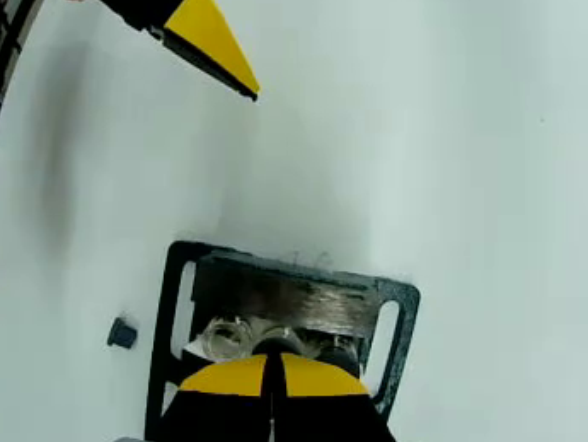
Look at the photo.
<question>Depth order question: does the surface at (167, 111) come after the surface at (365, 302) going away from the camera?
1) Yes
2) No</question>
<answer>1</answer>
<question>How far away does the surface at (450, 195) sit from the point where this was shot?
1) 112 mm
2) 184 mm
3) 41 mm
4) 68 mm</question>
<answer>2</answer>
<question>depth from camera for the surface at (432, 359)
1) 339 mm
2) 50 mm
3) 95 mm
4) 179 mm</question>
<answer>4</answer>
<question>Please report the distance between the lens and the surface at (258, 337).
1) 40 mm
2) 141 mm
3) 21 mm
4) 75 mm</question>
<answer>2</answer>
